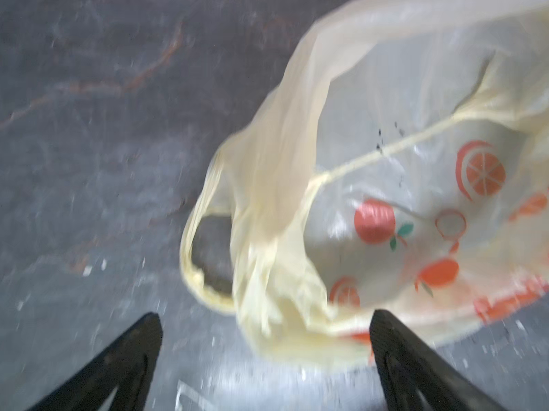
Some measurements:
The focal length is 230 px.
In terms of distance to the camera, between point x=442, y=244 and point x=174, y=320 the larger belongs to point x=442, y=244.
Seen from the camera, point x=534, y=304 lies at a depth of 27.6 centimeters.
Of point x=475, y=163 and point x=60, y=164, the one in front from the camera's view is point x=60, y=164.
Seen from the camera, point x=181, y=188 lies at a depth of 21.1 centimeters.
